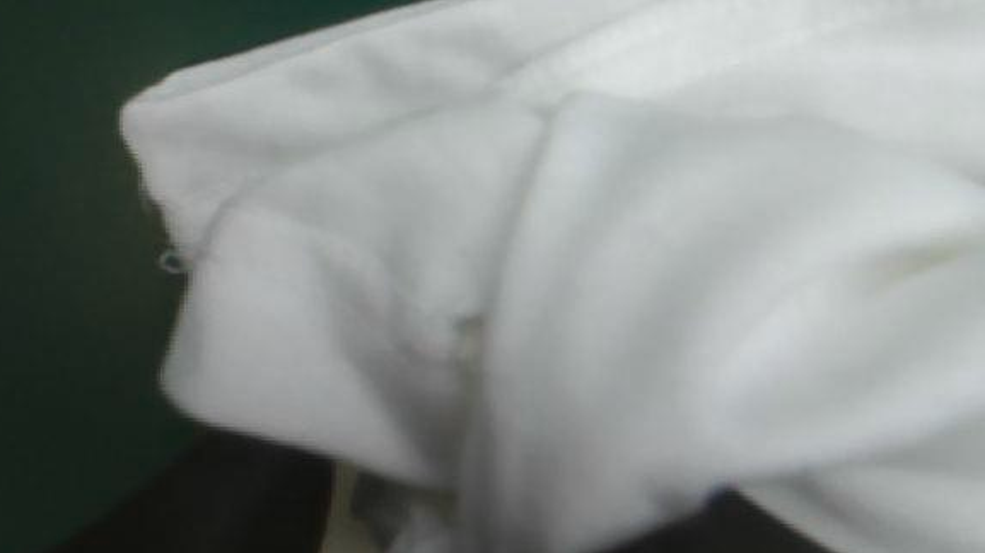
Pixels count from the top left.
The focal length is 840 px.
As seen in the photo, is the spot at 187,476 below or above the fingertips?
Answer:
below
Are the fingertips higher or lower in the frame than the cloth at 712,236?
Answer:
lower
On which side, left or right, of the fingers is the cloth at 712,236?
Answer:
right
